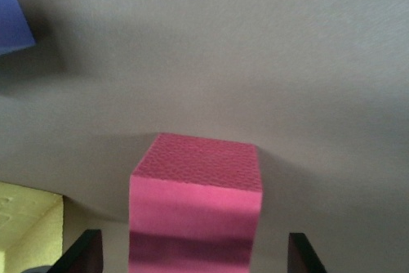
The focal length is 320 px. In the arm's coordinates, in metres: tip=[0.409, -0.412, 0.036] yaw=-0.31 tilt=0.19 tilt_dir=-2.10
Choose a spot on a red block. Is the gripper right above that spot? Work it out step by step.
Red block: pixel (194, 215)
Spot straight below the gripper: (195, 248)
Offset right in the picture ≈ 0.003 m
Offset up in the picture ≈ 0.033 m
Picture right, in the arm's axes = (cos(yaw), sin(yaw)) = (cos(-0.31), sin(-0.31)) = (0.952, -0.305)
Picture up, in the arm's axes = (-sin(yaw), cos(yaw)) = (0.305, 0.952)
Move = offset right × picture right + offset up × picture up = 0.003 × (0.952, -0.305) + 0.033 × (0.305, 0.952) = (0.013, 0.031) m
Target = tip + move = (0.409, -0.412) + (0.013, 0.031) = (0.422, -0.381) m
Length of the move = √(0.013² + 0.031²) = 0.034 m
Lined up (within 0.02 m)? 0.034 ≥ 0.02, so no
